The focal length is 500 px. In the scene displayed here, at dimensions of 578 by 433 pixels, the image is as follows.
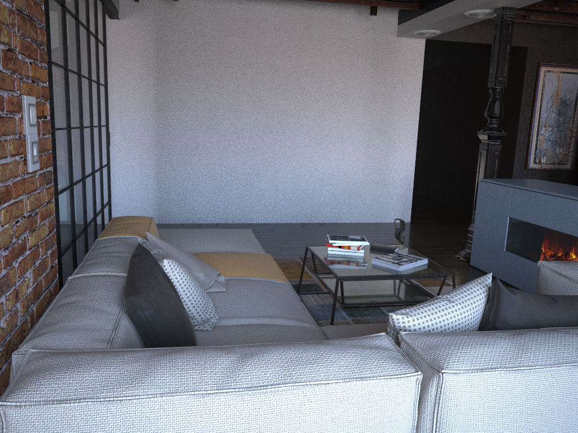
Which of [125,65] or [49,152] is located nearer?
[49,152]

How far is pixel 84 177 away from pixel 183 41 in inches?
110

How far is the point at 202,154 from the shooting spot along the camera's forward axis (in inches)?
243

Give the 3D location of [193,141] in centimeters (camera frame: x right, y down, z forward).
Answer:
(-117, -95, 611)

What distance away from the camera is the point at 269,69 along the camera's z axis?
6.13 meters

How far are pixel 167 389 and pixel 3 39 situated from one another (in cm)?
113

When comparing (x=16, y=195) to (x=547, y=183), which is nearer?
(x=16, y=195)

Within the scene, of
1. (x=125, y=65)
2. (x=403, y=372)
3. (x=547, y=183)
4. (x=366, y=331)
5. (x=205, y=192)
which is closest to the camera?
(x=403, y=372)

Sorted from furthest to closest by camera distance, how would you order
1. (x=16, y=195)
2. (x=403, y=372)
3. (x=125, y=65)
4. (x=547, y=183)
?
(x=125, y=65) → (x=547, y=183) → (x=16, y=195) → (x=403, y=372)

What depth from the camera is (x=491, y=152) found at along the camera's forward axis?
4819 mm

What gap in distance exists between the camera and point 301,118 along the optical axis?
6.33 metres

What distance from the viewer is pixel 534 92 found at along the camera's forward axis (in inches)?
272

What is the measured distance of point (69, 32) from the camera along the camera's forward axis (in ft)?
10.8

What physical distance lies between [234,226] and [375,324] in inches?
160

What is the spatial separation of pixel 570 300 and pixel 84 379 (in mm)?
1596

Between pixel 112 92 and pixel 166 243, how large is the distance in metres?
3.86

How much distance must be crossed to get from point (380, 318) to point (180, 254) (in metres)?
1.51

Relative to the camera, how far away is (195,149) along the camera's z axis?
6136 millimetres

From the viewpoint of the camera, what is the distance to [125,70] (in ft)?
19.0

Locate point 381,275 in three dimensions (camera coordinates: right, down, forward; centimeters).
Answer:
(55, 33, 296)

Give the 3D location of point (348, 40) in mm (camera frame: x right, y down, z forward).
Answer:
(745, -2247, 6262)

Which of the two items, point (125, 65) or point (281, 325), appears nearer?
point (281, 325)

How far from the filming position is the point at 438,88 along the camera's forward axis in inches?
360
